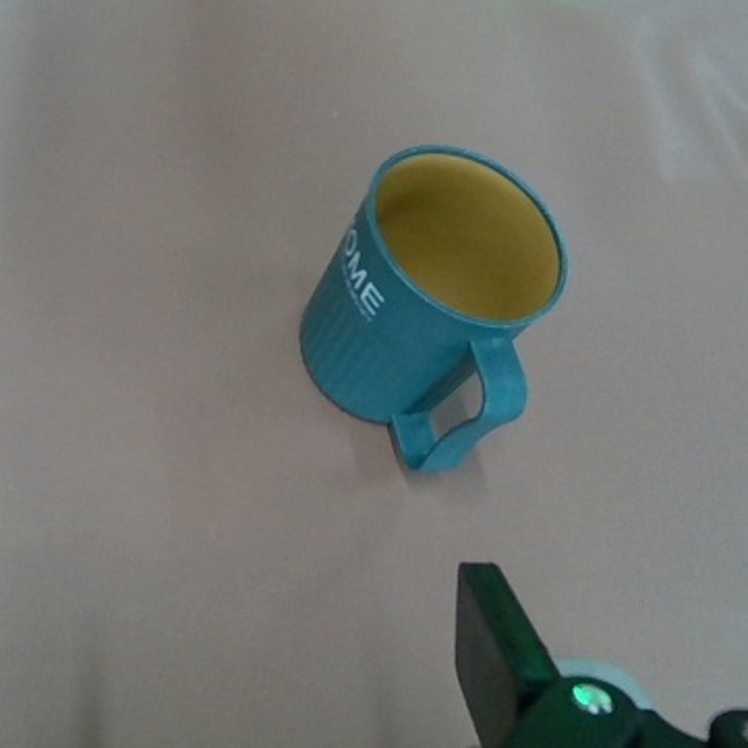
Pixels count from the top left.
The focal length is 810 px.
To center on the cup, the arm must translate right.
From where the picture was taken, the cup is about 34.7 cm away.
